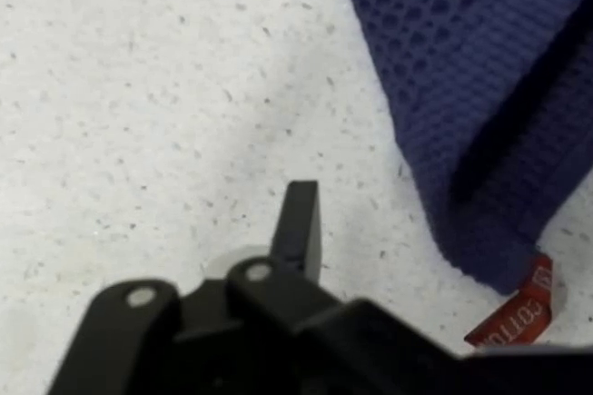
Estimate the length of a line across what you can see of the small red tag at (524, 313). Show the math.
Real size ~ 1.4 cm
Edges: (508, 300), (544, 331)
Size in the image = sqrt((544 - 508)**2 + (331 - 300)**2) = 48 px
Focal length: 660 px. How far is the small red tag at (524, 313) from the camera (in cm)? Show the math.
Depth = focal length * real size / size in the image = 660 * 1.4 / 48 = 19.2 cm
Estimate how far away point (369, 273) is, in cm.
20.7
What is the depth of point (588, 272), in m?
0.186
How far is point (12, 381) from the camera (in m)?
0.279
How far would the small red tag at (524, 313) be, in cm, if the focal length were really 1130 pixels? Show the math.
Depth = focal length * real size / size in the image = 1130 * 1.4 / 48 = 33.0 cm
